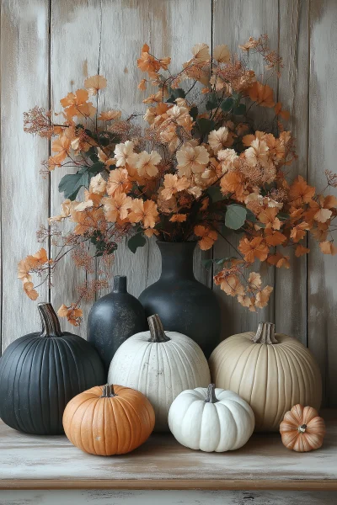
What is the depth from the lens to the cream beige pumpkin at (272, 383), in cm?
131.6
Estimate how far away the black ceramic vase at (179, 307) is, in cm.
144.9
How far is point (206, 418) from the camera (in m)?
1.20
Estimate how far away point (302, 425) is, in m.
1.23
